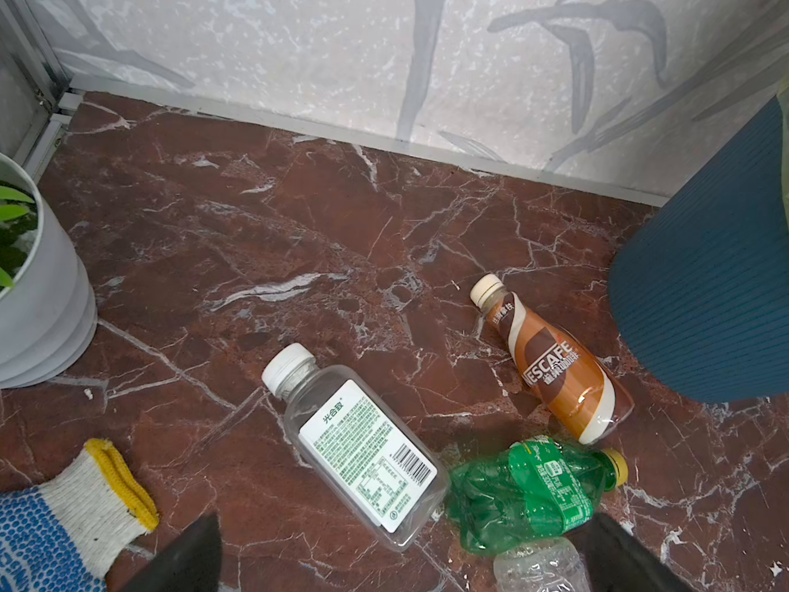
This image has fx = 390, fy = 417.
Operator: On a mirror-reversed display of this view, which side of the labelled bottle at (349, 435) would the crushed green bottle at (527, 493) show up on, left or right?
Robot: Left
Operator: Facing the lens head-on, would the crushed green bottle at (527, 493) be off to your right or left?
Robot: Left
